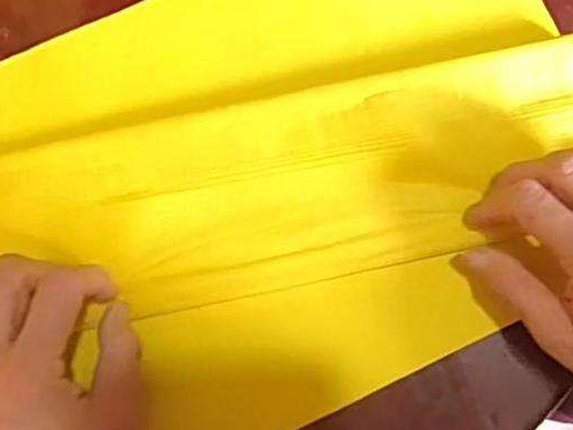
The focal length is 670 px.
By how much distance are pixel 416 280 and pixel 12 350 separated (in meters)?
0.21

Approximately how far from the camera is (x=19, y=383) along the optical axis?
1.060 ft

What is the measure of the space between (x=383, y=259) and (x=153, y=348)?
0.14 meters

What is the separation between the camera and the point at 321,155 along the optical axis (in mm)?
380

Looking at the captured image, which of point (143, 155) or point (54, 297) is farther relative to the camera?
point (143, 155)

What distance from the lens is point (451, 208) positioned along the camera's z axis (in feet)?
1.24

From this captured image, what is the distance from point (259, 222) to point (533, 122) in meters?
0.17

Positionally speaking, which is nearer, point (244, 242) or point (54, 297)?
point (54, 297)

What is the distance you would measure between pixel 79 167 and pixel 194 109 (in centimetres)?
7.4

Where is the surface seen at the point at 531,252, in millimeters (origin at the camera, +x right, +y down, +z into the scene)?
(133, 20, 357)

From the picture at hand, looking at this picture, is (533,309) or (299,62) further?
(299,62)

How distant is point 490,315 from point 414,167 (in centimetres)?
9.3

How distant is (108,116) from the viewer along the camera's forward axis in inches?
15.95

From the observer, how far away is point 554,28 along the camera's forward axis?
390mm

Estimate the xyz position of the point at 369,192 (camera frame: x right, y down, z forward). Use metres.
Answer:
(0.048, -0.013, 0.378)

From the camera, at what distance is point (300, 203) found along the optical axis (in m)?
0.38

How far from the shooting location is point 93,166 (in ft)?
1.31

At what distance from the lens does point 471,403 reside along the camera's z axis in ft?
1.22

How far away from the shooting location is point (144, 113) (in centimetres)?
40.3

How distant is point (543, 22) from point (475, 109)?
0.246ft

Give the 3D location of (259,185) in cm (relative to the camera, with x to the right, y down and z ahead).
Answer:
(-1.4, -1.8, 38.4)
